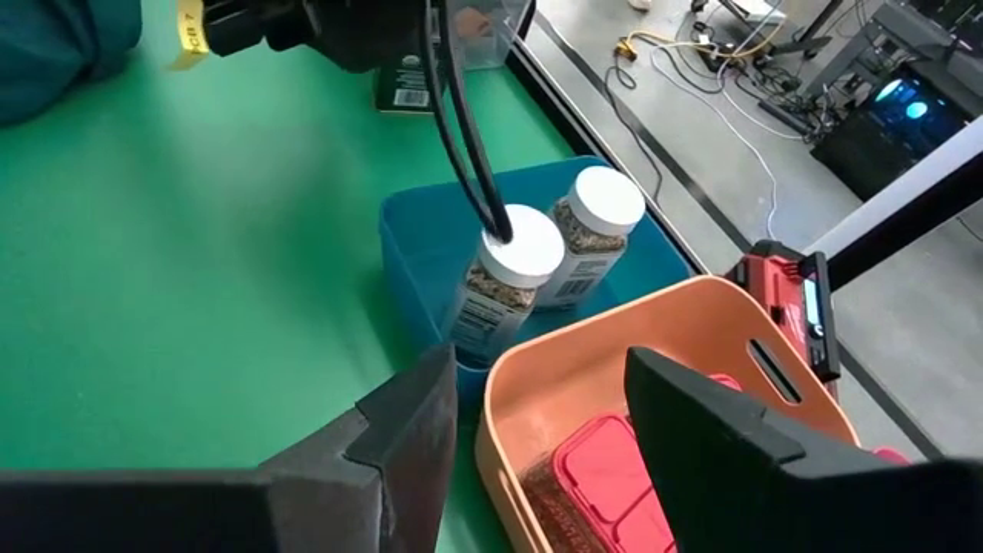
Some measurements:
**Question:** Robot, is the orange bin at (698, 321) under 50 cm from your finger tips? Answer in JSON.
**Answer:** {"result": true}

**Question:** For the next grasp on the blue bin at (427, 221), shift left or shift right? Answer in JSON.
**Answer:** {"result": "left"}

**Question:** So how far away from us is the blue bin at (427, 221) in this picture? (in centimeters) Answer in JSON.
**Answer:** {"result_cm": 33.7}

